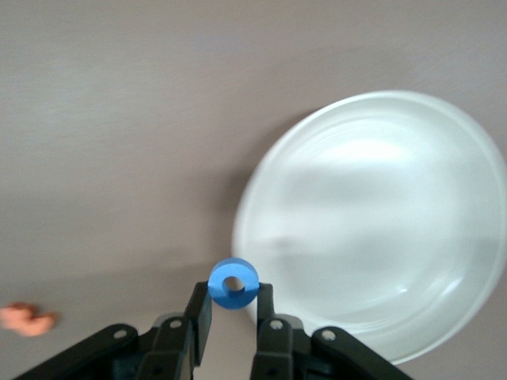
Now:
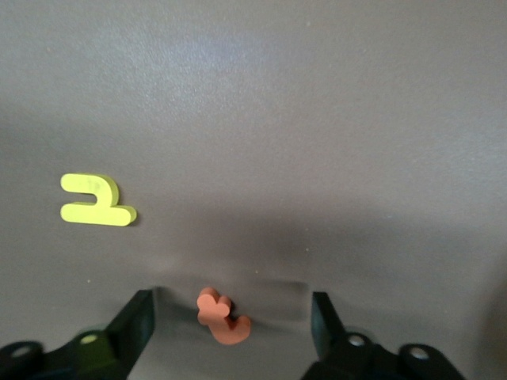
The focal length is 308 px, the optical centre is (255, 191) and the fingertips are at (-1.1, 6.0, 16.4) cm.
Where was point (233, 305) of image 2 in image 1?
[38, 307]
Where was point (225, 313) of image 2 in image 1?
[29, 315]
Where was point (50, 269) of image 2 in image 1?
out of view
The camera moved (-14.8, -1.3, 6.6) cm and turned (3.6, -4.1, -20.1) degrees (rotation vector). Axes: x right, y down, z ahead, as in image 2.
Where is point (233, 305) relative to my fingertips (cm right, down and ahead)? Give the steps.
In image 1: (38, 307)
Lens distortion: small
Corrected for the turn = (38, 307) rotated by (-3.6, 4.1, 20.1) degrees = (37, 247)
Shift in x = 37 - 233 = -196 px
Pixels from centre = 37 - 255 = -218 px
Depth = (focal length × move right - pixels from centre × move ahead) / shift = (308 × (-14.8) - (-218) × 6.6) / (-196) = (-4558.4 - (-1438.8)) / (-196) = -3119.6 / (-196) = 15.9 cm
Right of the camera = (x - centre x) × depth / focal length = (233 - 255) × 15.9 / 308 = -1.1 cm
Down from the camera = (y - centre y) × depth / focal length = (305 - 191) × 15.9 / 308 = 5.9 cm
From the fingertips = (right, down, depth) - fingertips = (-1.1, 5.9, 15.9) - (-1.1, 6.0, 16.4) = (0.0, -0.1, -0.5) cm
Would the fingertips close on that exact spot? yes
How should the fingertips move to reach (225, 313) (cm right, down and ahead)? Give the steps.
In image 1: (29, 315)
Lens distortion: small
Corrected for the turn = (29, 315) rotated by (-3.6, 4.1, 20.1) degrees = (27, 251)
Shift in x = 27 - 225 = -198 px
Pixels from centre = 27 - 255 = -228 px
Depth = (focal length × move right - pixels from centre × move ahead) / shift = (308 × (-14.8) - (-228) × 6.6) / (-198) = (-4558.4 - (-1504.8)) / (-198) = -3053.6 / (-198) = 15.4 cm
Right of the camera = (x - centre x) × depth / focal length = (225 - 255) × 15.4 / 308 = -1.5 cm
Down from the camera = (y - centre y) × depth / focal length = (313 - 191) × 15.4 / 308 = 6.1 cm
From the fingertips = (right, down, depth) - fingertips = (-1.5, 6.1, 15.4) - (-1.1, 6.0, 16.4) = (-0.4, 0.1, -1.0) cm
Would the fingertips close on that exact spot? yes
